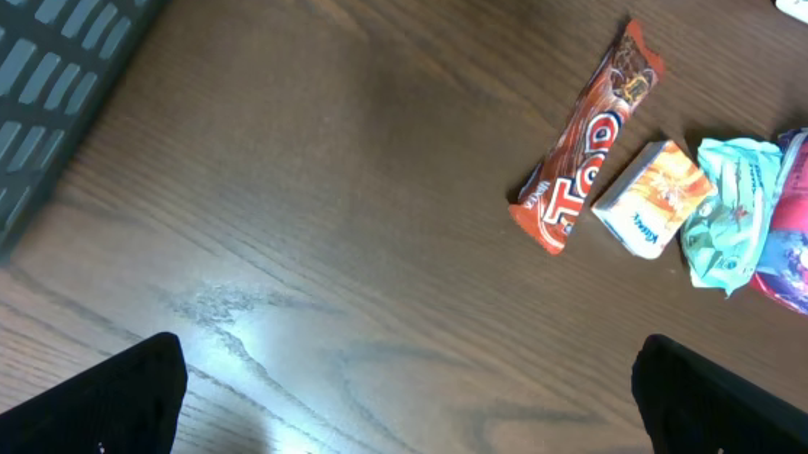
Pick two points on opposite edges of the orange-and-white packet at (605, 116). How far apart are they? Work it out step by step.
Real size ~ 16.8 cm
Edge pixels: (531, 235), (647, 51)
Size in pixels = sqrt((647 - 531)**2 + (235 - 51)**2) = 218 px
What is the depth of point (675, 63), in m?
0.369
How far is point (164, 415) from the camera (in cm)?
8.8
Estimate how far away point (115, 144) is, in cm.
30.7
